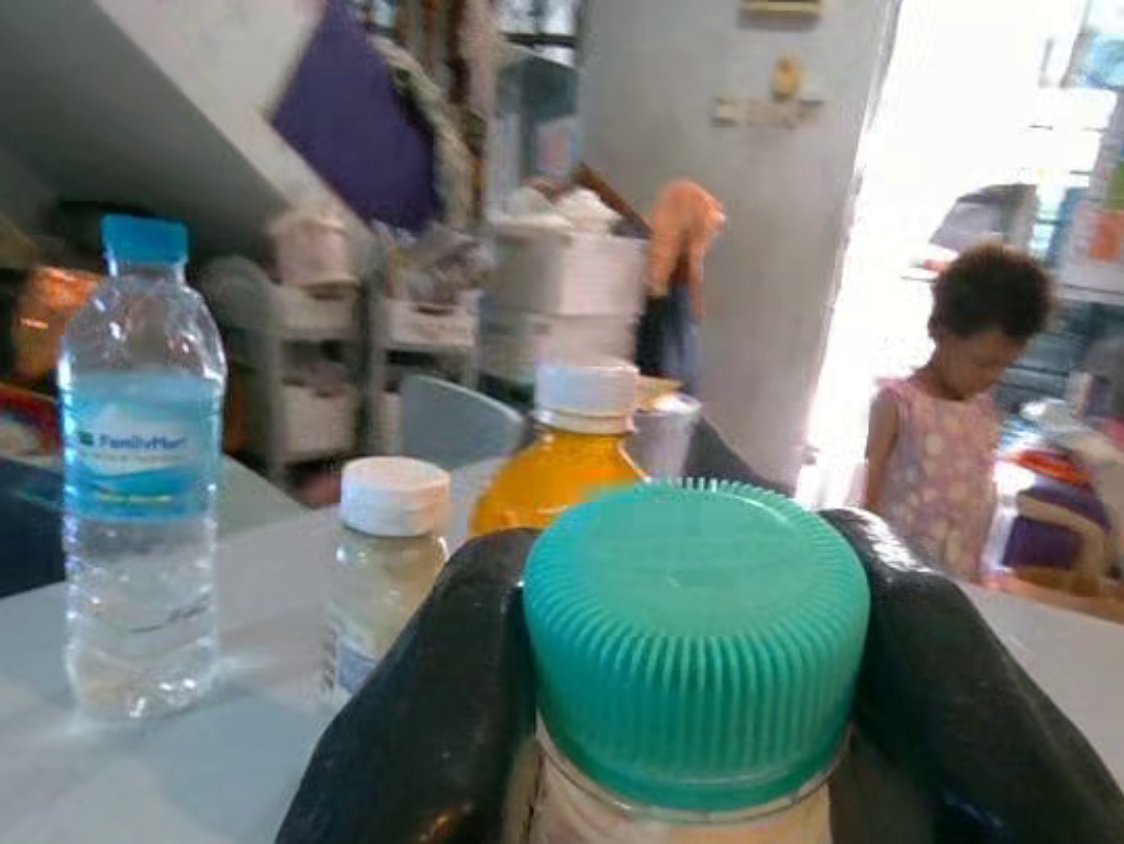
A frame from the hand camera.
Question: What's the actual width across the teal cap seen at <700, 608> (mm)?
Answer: 28 millimetres.

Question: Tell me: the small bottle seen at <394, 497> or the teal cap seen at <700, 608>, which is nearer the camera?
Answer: The teal cap.

